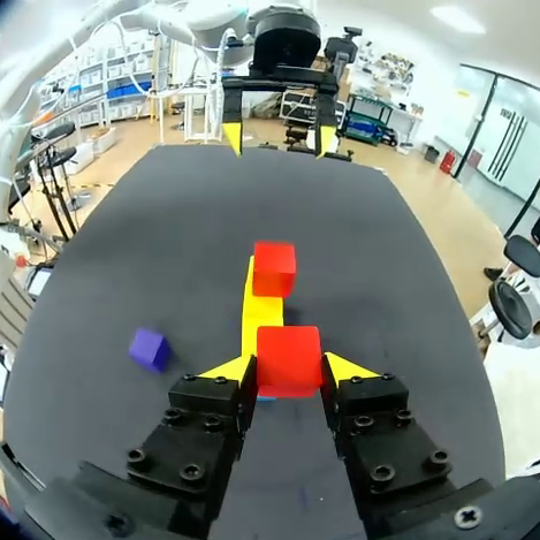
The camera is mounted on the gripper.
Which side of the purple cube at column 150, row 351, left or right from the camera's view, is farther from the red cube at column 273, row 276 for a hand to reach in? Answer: Left
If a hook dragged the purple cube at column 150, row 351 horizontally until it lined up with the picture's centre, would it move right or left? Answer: Right
